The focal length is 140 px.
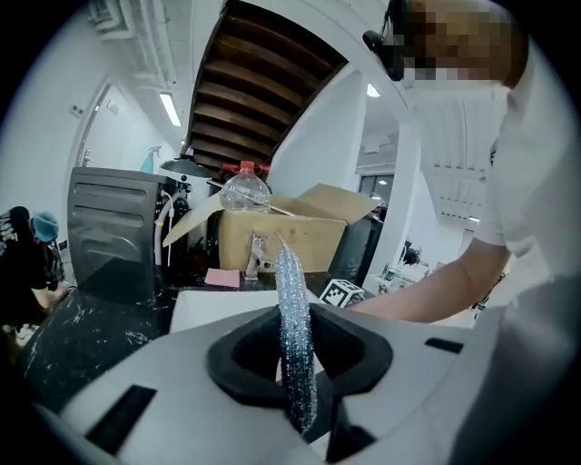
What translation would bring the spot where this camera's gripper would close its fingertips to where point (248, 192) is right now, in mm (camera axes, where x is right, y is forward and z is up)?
(-206, 464, 244)

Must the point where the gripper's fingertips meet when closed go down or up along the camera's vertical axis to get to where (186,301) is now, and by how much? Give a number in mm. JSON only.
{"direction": "down", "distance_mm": 114}

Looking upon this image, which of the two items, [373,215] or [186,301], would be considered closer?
[186,301]

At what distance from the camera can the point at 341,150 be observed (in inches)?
38.06

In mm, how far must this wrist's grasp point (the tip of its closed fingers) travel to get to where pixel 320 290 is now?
456

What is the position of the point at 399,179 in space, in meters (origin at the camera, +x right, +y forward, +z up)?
(1.209, 1.255, 0.632)

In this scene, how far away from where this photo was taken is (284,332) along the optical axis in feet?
0.27

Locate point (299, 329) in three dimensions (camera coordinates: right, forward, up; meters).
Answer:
(0.004, 0.083, -0.065)

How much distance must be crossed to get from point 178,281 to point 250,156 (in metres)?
2.18

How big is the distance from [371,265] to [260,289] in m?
1.46

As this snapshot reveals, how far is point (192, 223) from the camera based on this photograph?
38.9cm

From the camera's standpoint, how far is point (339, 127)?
3.256 ft

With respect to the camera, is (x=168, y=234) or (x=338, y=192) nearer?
(x=168, y=234)

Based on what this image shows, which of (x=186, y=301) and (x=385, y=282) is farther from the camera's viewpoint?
(x=385, y=282)

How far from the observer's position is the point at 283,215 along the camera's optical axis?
50.0cm

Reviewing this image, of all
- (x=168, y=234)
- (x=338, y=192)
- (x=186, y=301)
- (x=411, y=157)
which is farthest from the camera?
(x=411, y=157)

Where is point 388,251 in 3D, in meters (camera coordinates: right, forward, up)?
(1.044, 1.308, -0.175)

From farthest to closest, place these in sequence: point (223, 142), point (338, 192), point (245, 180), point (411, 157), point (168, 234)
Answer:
1. point (223, 142)
2. point (411, 157)
3. point (338, 192)
4. point (245, 180)
5. point (168, 234)

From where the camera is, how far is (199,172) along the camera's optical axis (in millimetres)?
1024

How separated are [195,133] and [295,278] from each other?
232.1 centimetres

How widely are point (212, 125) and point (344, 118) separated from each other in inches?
65.21

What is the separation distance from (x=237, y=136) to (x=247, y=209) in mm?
1731

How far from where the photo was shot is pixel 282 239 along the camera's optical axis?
0.53 m

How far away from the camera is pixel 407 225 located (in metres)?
1.22

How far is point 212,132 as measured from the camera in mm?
1430

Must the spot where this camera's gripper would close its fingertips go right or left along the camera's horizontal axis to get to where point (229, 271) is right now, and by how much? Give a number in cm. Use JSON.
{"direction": "left", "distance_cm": 23.7}

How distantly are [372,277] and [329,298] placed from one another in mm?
882
